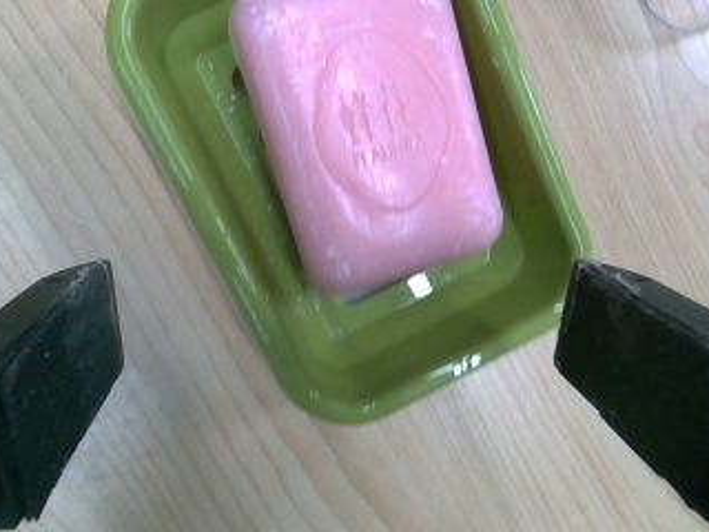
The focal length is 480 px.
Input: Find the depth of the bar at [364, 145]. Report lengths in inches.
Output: Maybe 4.5 inches.
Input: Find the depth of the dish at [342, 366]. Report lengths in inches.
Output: Maybe 5.5 inches.
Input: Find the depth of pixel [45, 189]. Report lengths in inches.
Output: Maybe 5.5 inches.
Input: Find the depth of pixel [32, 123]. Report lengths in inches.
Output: Maybe 5.3 inches.
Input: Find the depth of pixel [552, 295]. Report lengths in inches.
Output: Maybe 5.4 inches.
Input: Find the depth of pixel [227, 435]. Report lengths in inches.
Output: Maybe 6.2 inches.
